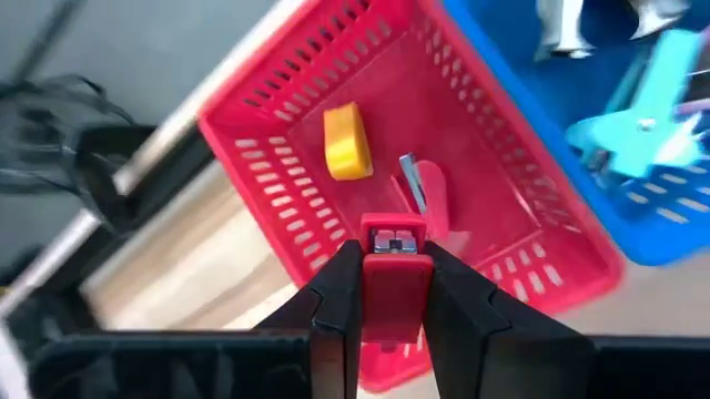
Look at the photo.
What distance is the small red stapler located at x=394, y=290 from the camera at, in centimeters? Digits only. 8.8
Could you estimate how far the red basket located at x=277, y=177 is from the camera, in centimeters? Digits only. 18.7
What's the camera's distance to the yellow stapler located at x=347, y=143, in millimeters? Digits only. 177
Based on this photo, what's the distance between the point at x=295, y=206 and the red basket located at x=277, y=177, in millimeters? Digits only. 18
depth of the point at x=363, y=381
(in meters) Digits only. 0.155
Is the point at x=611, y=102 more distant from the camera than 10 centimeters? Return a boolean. true
